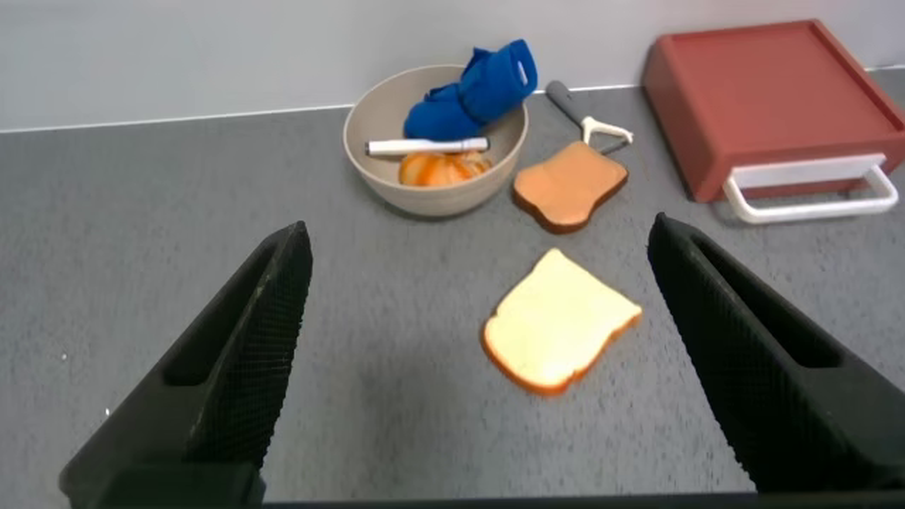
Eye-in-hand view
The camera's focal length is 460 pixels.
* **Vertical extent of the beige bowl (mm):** 92
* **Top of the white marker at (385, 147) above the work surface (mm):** 63
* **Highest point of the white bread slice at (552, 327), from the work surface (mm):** 20
